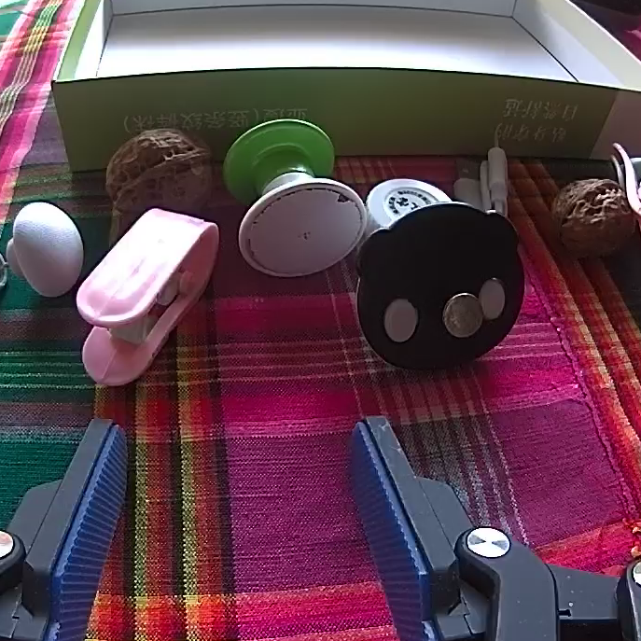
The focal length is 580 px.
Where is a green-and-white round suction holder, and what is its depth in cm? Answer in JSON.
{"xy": [291, 204], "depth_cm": 14.0}
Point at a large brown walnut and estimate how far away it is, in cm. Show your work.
Pixel: (160, 176)
Edges: (106, 190), (211, 160)
Apparent size = sqrt((211 - 106)^2 + (190 - 160)^2) = 109 px
True size ≈ 3.2 cm
Depth = focal length * true size / apparent size = 580 * 3.2 / 109 = 17.0 cm
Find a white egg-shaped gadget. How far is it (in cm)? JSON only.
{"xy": [46, 247], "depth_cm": 14.2}
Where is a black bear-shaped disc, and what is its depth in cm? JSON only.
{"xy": [440, 296], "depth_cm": 13.3}
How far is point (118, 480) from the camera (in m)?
0.110
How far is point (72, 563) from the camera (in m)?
0.076
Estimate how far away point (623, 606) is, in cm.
5.9
